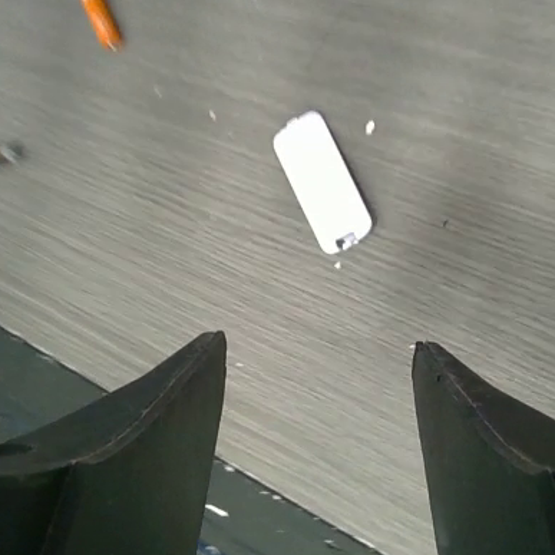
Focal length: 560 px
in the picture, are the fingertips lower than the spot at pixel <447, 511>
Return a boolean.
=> False
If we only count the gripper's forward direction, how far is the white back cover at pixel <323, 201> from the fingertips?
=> Approximately 0.105 metres
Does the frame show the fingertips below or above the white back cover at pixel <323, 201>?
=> Below
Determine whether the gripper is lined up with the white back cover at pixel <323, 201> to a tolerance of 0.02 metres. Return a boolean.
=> False
